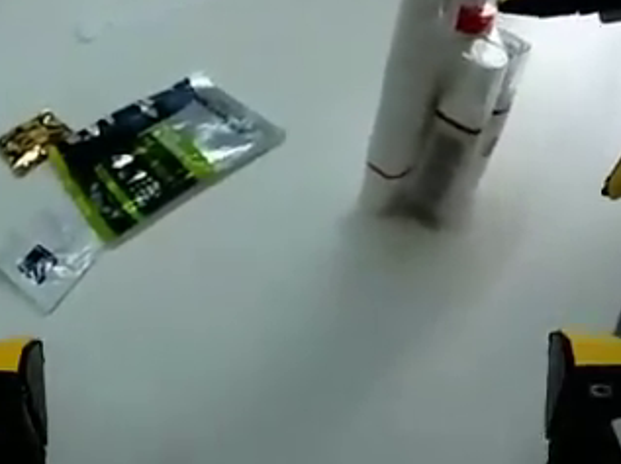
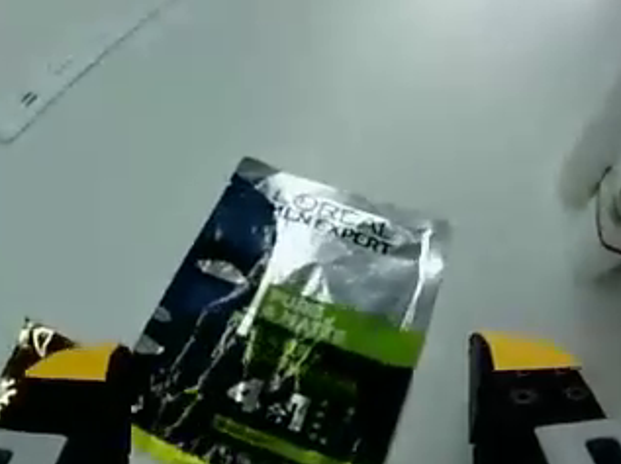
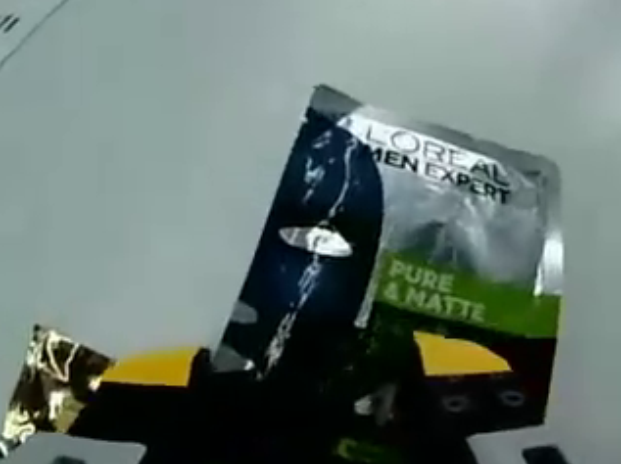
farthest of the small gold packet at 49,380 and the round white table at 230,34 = round white table
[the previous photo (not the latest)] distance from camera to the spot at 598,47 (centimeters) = 31
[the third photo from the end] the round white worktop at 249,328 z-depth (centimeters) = 22
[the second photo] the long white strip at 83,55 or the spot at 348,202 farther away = long white strip at 83,55
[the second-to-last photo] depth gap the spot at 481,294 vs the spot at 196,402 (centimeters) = 3
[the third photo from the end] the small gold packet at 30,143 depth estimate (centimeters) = 29
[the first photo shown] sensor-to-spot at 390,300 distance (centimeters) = 24
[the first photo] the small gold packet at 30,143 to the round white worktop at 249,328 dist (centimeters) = 24
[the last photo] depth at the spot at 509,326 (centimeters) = 14
